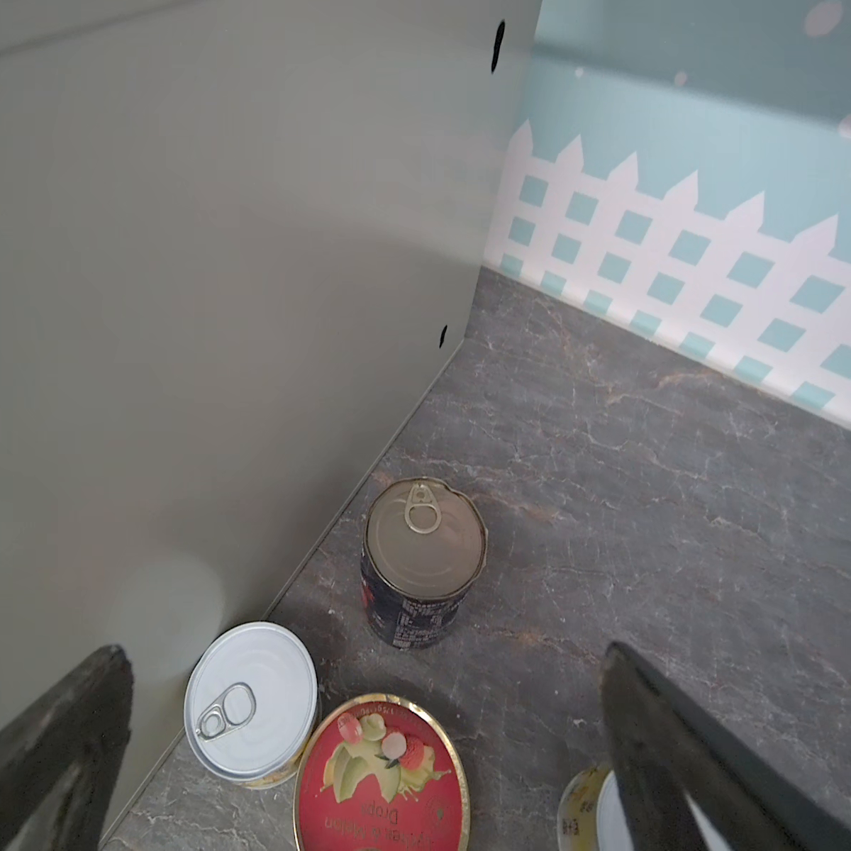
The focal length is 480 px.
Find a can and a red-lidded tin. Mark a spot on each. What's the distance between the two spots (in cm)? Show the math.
Can: at (425, 544), depth ≈ 28.6 cm
Red-lidded tin: at (383, 796), depth ≈ 26.5 cm
Offset across the image ≈ 12.8 cm
Depth offset = 28.6 − 26.5 = 2.1 cm
Total distance = √(offset across the image² + depth offset²) = √(12.8² + 2.1²) = 13.0 cm
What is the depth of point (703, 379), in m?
0.520
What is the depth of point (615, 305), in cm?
60.1
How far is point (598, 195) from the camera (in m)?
0.541
